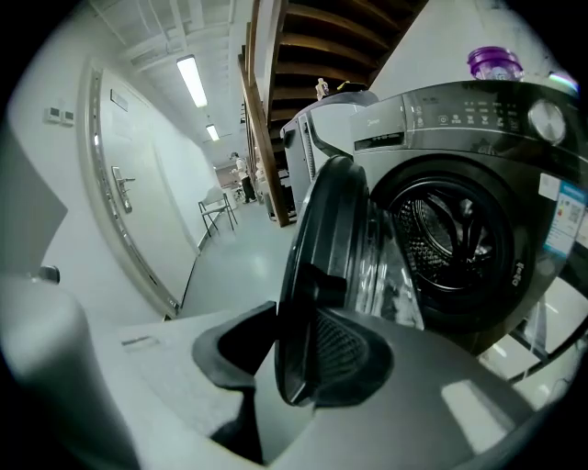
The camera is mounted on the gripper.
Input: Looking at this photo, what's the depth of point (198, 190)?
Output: 2327 mm.
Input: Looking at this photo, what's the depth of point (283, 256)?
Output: 1258 mm.
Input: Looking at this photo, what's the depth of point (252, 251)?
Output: 1456 mm.
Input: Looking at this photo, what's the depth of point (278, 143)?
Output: 1699 mm.
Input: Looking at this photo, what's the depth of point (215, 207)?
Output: 2253 mm.
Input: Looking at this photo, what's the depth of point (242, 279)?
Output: 1089 mm.
